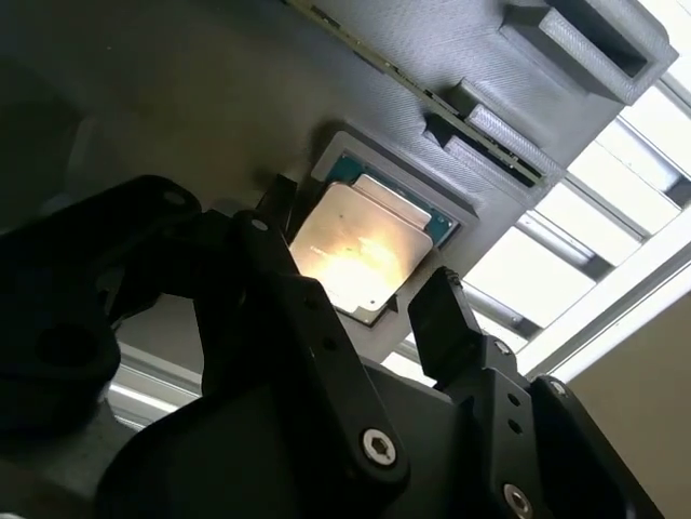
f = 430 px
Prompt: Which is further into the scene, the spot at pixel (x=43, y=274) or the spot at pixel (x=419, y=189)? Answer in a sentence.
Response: That would be the spot at pixel (x=419, y=189).

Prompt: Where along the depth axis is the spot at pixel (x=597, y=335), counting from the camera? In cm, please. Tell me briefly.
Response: Looks like 19.5 centimeters.

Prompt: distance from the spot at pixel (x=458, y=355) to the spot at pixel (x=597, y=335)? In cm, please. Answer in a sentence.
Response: It's about 11.1 centimeters.

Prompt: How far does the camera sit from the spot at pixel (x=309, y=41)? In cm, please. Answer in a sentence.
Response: Its depth is about 12.5 centimeters.

